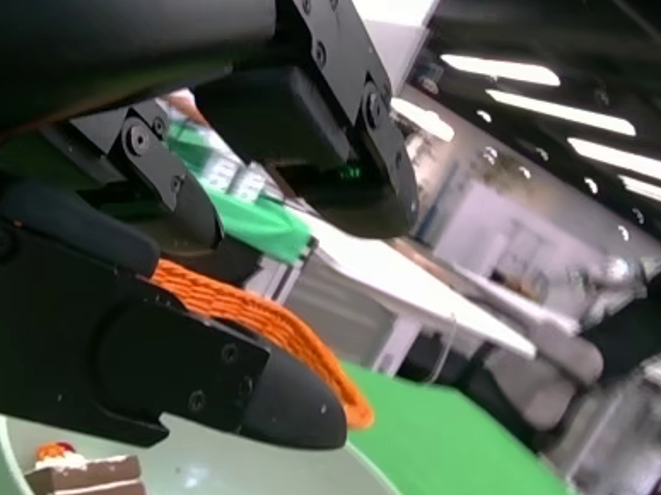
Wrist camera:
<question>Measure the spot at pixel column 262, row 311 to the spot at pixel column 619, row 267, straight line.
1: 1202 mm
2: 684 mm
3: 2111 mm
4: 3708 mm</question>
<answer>3: 2111 mm</answer>
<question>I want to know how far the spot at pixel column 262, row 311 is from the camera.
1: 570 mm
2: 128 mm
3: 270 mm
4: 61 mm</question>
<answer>1: 570 mm</answer>
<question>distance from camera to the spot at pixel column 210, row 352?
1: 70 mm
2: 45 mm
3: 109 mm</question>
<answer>3: 109 mm</answer>
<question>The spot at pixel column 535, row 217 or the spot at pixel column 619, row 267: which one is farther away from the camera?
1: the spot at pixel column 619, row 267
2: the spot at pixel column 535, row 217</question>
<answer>2: the spot at pixel column 535, row 217</answer>
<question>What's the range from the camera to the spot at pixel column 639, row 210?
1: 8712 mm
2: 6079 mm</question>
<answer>2: 6079 mm</answer>
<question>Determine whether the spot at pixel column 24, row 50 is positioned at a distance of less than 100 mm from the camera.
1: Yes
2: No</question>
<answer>1: Yes</answer>
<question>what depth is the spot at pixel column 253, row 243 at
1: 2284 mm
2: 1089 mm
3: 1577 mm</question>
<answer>2: 1089 mm</answer>
